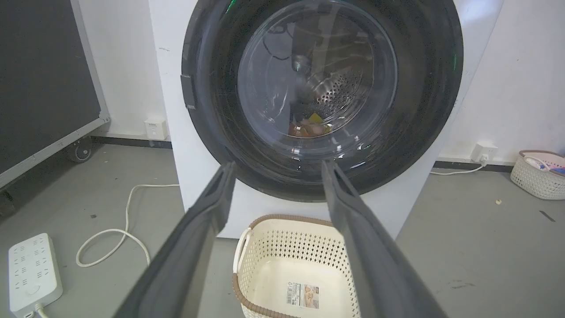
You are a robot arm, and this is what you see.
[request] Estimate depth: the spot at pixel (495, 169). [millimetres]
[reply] approximately 1142 mm
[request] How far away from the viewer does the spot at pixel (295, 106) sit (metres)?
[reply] approximately 0.481 m
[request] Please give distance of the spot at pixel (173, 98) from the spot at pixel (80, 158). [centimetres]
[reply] approximately 91.6 cm
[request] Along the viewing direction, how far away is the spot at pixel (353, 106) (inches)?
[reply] approximately 18.4 in
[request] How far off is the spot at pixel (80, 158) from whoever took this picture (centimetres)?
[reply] approximately 97.9 cm
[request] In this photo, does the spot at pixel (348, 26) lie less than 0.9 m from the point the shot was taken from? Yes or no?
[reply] yes
